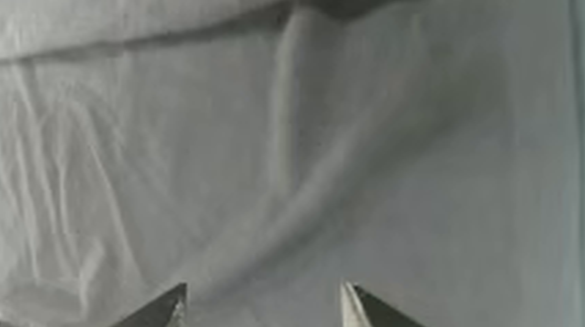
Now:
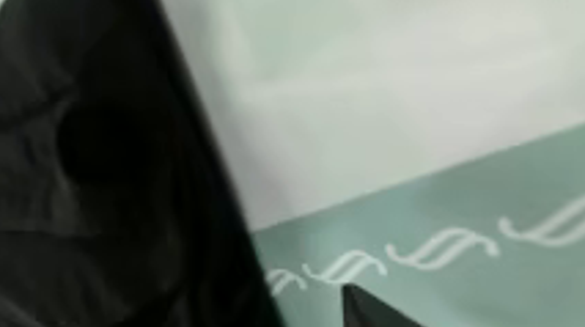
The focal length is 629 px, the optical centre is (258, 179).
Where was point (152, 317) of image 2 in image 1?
on the gripper
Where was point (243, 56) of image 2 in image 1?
out of view
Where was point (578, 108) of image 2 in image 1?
out of view
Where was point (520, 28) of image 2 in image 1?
out of view
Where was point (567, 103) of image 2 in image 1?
out of view
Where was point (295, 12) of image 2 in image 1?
out of view
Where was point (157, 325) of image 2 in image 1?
on the gripper
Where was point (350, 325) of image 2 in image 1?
on the gripper
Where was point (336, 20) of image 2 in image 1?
out of view
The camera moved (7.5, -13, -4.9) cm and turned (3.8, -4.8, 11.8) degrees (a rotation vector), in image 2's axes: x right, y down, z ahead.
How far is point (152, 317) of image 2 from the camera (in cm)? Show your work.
Match in image 1: it moves with the camera, so can't triangulate
Estimated depth ≈ 16.5 cm
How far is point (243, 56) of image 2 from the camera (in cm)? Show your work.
Match in image 1: out of view, so can't triangulate
Estimated depth ≈ 20.8 cm
